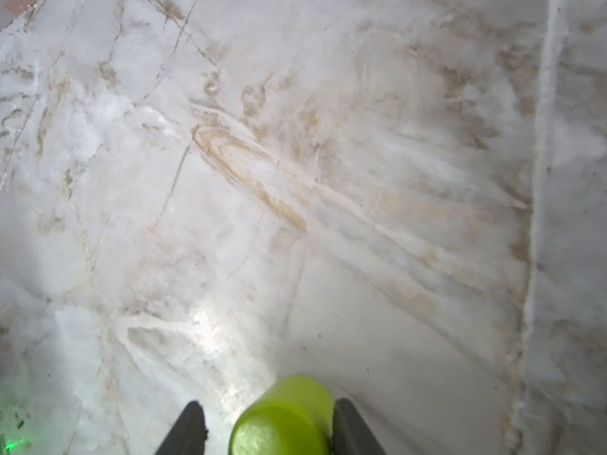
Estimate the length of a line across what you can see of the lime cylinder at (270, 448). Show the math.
True size ≈ 2.9 cm
Edges: (229, 446), (330, 451)
Size in pixels = √((330 - 229)² + (451 - 446)²) = 101 px
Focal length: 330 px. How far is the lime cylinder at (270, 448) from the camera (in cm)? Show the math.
Distance = focal length × true size / size in pixels = 330 × 2.9 / 101 = 9.5 cm
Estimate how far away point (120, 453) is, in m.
0.144
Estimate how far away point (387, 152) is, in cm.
13.9
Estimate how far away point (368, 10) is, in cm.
15.5
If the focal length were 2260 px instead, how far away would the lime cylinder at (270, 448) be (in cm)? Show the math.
Distance = focal length × true size / size in pixels = 2260 × 2.9 / 101 = 64.9 cm
